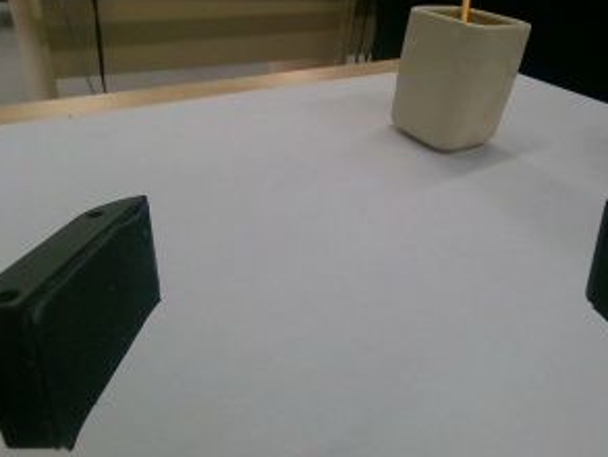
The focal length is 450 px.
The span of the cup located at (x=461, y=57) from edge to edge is 9.9 centimeters.
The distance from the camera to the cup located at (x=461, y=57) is 35.3 centimeters.
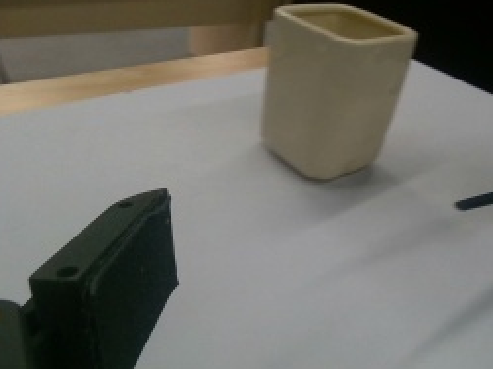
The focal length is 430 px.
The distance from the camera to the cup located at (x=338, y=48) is 26.3 centimeters.
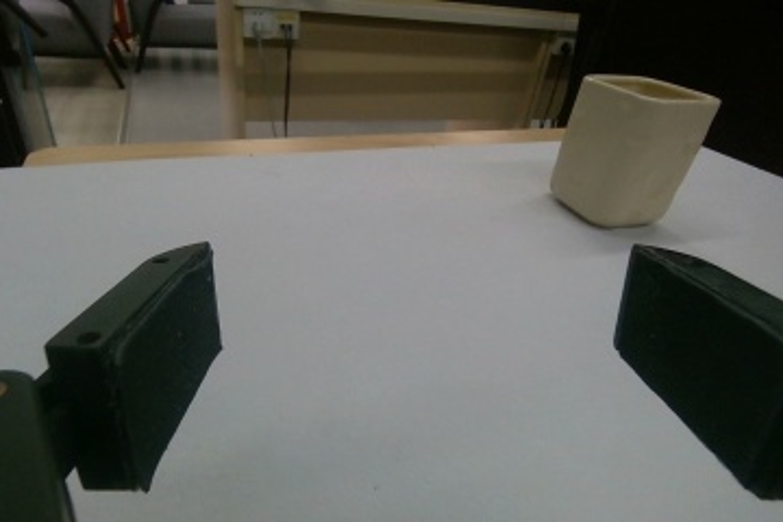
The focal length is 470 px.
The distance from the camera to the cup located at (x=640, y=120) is 34.6 centimeters.
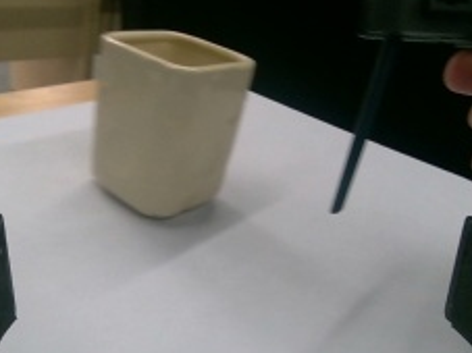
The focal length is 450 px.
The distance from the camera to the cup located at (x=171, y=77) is 26.0 centimeters.
